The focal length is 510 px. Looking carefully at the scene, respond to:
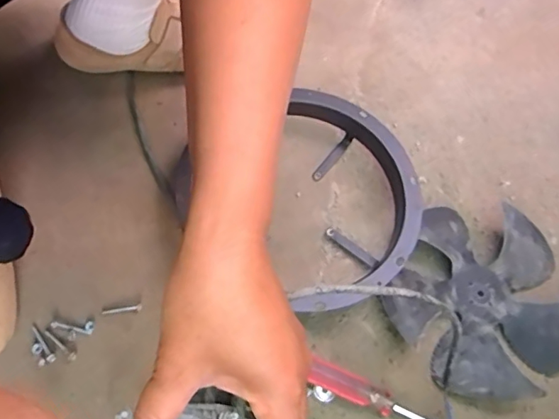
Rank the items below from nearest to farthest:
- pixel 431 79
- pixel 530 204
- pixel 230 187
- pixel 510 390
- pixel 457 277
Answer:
pixel 230 187 → pixel 510 390 → pixel 457 277 → pixel 530 204 → pixel 431 79

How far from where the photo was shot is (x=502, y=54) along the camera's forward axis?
0.676m

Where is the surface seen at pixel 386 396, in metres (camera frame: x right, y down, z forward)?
(0.094, 0.167, 0.466)

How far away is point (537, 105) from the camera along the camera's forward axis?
638mm

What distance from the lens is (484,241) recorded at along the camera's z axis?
1.840ft

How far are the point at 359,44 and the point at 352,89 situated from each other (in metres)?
0.072

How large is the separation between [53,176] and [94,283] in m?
0.126

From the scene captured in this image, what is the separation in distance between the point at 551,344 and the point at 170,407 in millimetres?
400

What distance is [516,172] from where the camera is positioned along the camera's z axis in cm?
59.7

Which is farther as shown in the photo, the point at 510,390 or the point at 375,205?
the point at 375,205

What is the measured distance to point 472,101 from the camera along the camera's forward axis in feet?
2.085

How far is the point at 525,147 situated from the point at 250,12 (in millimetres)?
463

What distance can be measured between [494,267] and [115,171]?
0.404 meters

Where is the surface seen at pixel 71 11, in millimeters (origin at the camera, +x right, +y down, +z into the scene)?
(-216, -205, 510)

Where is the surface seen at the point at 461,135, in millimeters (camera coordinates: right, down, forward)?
(208, -86, 613)

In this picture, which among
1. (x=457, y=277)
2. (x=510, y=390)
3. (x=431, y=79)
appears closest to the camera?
(x=510, y=390)

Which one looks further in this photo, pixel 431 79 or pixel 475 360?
pixel 431 79

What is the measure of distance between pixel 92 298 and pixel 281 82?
0.319m

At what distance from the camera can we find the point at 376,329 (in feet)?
1.677

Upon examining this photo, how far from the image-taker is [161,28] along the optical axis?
524 millimetres

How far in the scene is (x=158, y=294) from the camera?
0.493 meters

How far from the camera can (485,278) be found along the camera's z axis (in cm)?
52.6

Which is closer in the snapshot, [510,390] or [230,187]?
[230,187]
